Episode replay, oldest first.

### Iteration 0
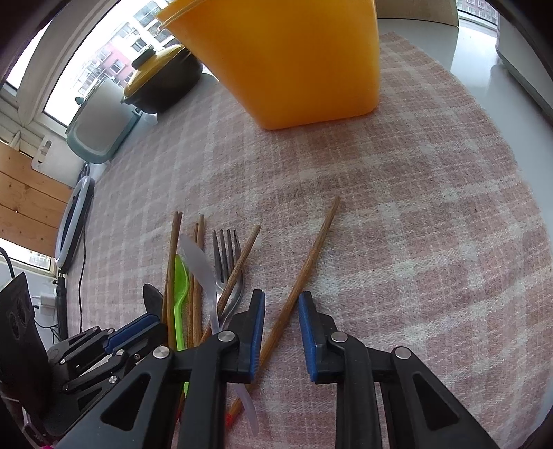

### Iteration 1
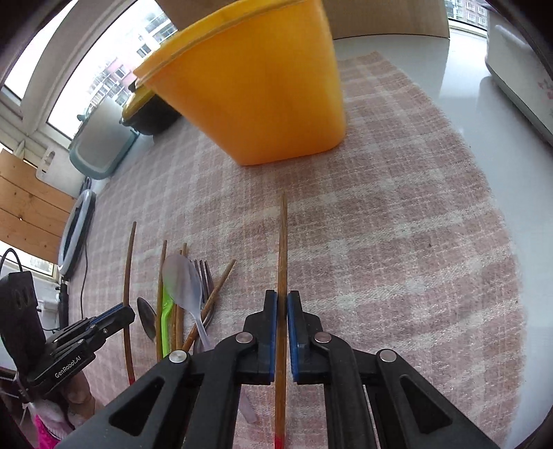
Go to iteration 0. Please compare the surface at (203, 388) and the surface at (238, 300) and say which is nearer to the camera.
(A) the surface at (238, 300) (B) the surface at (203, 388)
B
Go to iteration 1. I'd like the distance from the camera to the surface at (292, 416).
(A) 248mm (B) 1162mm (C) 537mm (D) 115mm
D
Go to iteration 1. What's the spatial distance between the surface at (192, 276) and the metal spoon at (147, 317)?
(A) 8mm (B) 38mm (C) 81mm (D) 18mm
C
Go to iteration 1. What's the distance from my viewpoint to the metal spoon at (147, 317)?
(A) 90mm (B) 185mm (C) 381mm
B
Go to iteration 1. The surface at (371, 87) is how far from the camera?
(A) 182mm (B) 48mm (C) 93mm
A
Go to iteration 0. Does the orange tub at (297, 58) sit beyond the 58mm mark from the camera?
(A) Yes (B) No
A
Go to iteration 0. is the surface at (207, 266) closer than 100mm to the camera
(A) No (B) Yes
A
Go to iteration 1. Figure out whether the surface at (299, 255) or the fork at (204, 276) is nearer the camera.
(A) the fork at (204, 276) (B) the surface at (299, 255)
B
